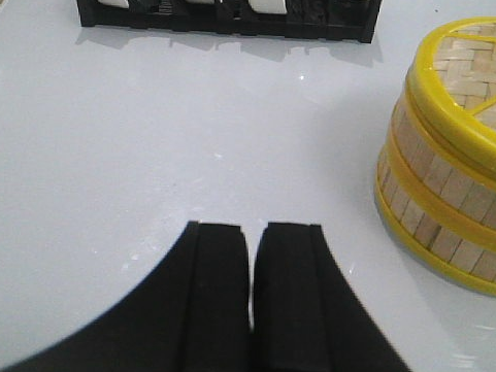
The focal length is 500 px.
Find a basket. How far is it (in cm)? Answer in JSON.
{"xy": [480, 178], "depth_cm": 36.6}
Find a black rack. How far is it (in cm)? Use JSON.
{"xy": [317, 14], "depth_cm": 70.3}
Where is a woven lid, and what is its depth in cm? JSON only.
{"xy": [495, 81], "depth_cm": 38.8}
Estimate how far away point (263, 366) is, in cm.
7.6
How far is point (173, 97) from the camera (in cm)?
60.0
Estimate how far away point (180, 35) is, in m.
0.69
